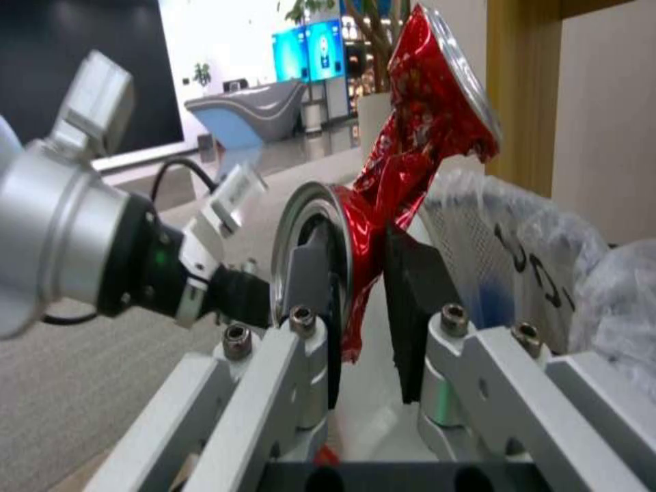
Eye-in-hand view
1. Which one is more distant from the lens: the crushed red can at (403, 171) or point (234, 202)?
point (234, 202)
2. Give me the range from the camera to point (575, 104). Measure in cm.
approx. 106.4 centimeters
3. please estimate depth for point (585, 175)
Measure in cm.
approx. 108.7 centimeters
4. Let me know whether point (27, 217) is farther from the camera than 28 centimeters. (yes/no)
no
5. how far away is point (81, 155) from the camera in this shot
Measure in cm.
approx. 19.8 centimeters
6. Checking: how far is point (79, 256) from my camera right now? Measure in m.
approx. 0.186 meters
